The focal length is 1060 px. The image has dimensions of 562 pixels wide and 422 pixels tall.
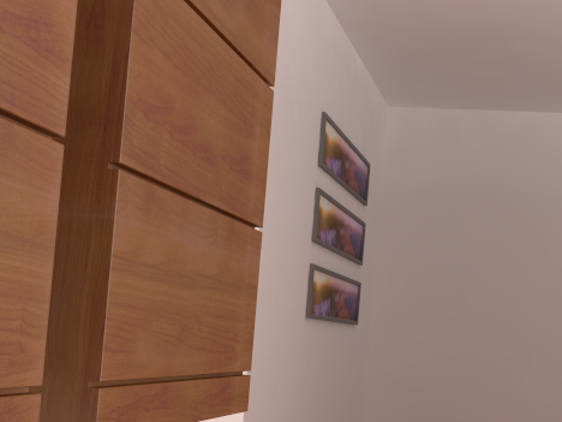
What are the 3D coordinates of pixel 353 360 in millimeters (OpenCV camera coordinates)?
(426, 873, 6194)

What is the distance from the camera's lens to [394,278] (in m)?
6.81

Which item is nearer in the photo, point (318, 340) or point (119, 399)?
point (119, 399)

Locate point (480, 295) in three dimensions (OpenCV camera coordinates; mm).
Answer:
(1263, 531, 6673)

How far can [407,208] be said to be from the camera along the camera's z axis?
6.85 meters

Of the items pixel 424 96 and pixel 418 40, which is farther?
pixel 424 96

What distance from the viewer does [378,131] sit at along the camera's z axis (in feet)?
21.7

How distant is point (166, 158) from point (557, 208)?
514 cm

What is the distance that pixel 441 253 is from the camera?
6.77 metres

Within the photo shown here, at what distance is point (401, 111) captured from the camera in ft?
22.8

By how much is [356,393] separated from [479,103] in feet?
6.41

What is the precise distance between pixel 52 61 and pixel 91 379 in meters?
0.50

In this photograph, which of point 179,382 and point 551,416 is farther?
point 551,416

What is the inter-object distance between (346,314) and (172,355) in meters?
3.93

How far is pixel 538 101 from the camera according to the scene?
6.46m

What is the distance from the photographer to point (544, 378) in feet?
21.4

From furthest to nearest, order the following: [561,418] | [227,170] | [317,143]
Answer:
[561,418]
[317,143]
[227,170]

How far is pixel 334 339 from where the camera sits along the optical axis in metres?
5.56

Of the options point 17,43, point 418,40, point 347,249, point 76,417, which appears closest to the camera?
point 17,43

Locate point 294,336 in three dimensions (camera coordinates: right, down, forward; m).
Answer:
(0.06, 0.55, 4.63)

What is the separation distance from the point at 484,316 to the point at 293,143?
2720 mm

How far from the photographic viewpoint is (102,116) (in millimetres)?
1688

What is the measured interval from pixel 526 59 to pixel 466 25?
0.63 m
